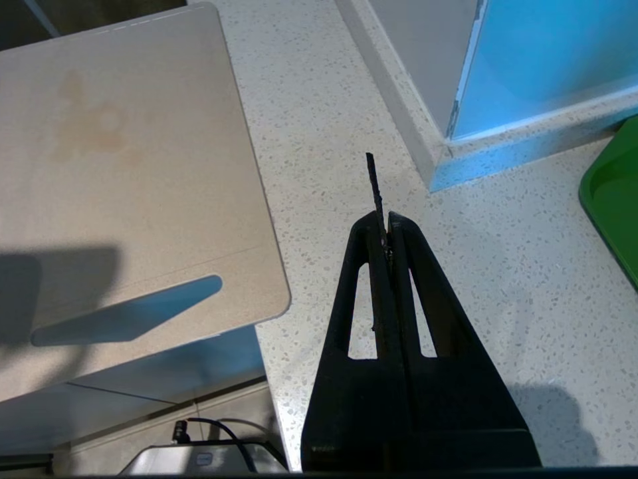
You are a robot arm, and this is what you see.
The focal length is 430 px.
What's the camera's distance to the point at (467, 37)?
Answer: 10 inches
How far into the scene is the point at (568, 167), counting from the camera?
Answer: 15 inches
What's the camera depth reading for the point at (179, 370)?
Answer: 28 inches
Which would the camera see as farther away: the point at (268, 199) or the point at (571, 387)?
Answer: the point at (268, 199)
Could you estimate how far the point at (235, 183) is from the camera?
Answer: 15 inches
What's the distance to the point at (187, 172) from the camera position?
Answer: 16 inches
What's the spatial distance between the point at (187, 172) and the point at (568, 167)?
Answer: 14 inches
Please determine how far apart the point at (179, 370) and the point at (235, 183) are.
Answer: 18 inches
